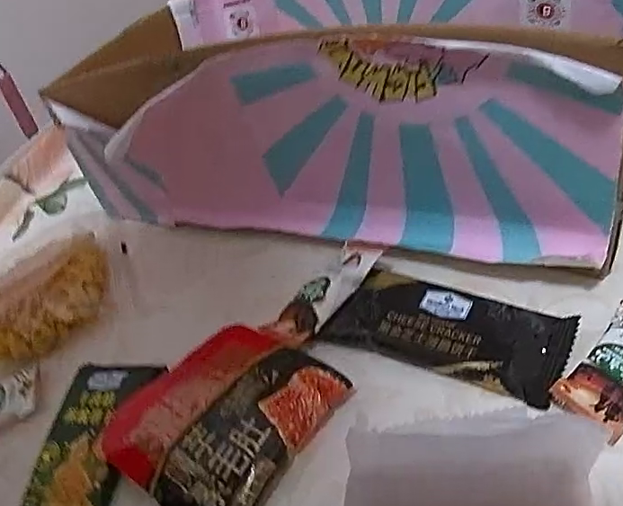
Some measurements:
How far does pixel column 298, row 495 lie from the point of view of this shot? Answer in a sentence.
Along the camera's viewing axis, pixel column 298, row 495 is 16.4 cm out.

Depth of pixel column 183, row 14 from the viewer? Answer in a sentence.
Measured from the camera, pixel column 183, row 14 is 38.2 cm away.

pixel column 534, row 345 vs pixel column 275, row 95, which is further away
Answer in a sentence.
Between pixel column 534, row 345 and pixel column 275, row 95, the one lying at greater depth is pixel column 275, row 95.

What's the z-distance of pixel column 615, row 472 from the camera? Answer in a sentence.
The camera sees pixel column 615, row 472 at a depth of 13.7 cm.

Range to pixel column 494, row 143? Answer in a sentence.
Relative to the camera, pixel column 494, row 143 sits at a depth of 18.4 cm.

